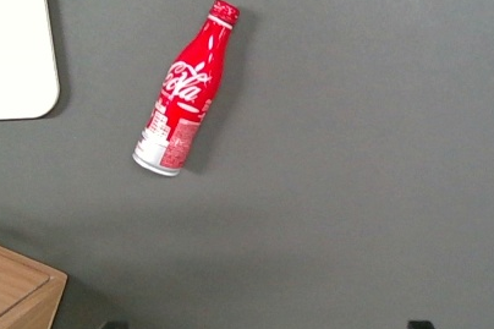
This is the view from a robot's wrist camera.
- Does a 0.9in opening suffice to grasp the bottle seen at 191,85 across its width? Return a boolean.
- false
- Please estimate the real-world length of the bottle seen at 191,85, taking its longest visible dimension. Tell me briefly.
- Based on the photo, the length of the bottle seen at 191,85 is estimated at 0.185m.
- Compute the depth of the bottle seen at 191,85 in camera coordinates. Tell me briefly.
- The distance between the lens and the bottle seen at 191,85 is 0.463m.
